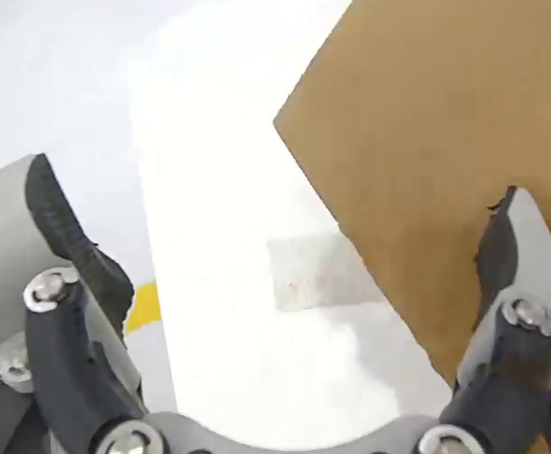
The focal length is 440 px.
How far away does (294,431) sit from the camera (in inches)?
10.81

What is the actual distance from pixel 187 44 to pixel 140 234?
88.5cm

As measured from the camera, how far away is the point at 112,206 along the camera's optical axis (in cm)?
127.1

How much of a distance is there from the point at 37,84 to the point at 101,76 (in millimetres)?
320

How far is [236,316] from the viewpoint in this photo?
307 mm

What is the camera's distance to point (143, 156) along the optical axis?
37.7 cm

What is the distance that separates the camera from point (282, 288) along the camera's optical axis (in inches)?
11.80

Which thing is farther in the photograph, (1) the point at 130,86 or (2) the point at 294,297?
(1) the point at 130,86

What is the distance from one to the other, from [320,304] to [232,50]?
9.19 inches

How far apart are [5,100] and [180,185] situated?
5.407 feet

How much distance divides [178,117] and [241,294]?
0.168 metres

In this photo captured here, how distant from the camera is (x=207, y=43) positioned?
385 mm

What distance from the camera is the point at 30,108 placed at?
153.8 cm

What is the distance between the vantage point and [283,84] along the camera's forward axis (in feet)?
1.124

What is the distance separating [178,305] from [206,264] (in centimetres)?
3.6

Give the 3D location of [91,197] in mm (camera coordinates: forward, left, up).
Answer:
(1314, 559, 90)

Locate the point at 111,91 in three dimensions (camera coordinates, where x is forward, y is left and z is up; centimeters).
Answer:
(138.9, 54.2, 44.6)

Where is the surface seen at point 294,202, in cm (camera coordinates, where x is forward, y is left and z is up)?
(31.3, -1.3, 1.8)

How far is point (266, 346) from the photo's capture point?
293 mm
